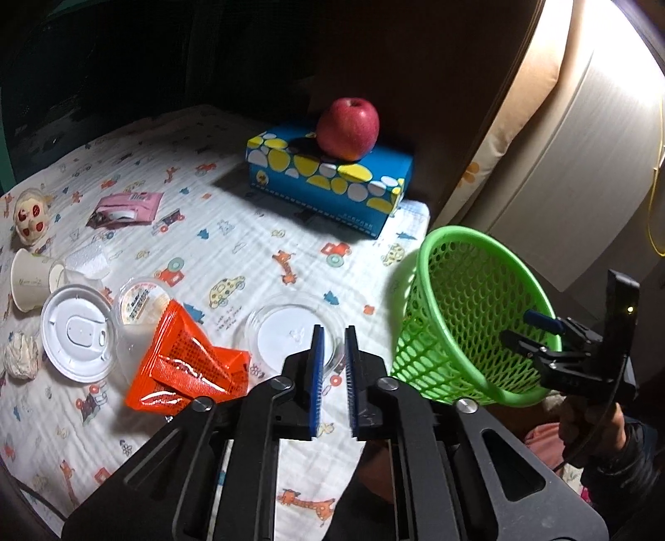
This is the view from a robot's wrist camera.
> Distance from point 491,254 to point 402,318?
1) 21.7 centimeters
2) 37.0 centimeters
1
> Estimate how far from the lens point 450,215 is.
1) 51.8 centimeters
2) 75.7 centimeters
2
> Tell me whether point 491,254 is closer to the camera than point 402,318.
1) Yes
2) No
2
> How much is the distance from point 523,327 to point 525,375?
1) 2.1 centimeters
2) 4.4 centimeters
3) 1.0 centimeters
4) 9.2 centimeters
4
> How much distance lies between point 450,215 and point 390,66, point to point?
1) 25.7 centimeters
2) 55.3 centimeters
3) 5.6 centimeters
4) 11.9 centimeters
2
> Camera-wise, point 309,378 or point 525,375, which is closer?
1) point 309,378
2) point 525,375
1
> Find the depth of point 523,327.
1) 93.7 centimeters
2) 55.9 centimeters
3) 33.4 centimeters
3
